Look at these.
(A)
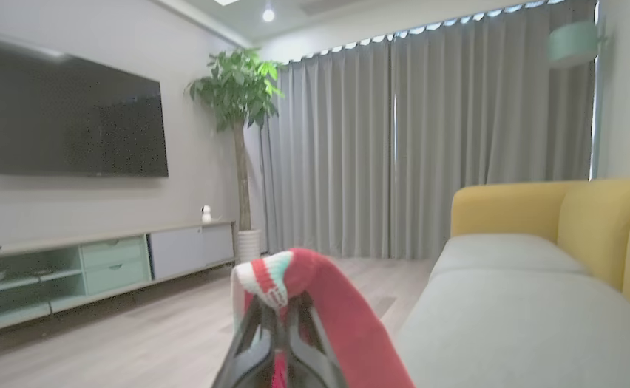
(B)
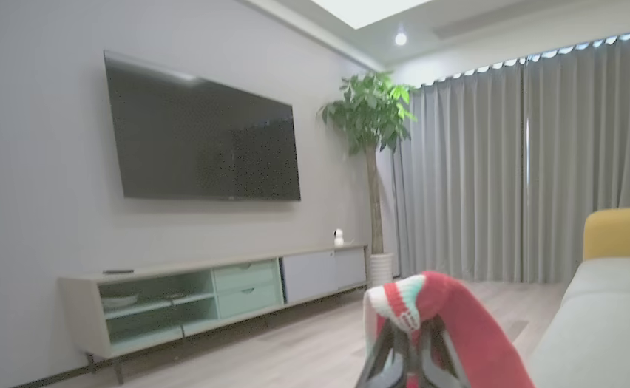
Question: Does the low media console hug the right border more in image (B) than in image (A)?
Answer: yes

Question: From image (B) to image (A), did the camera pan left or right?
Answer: right

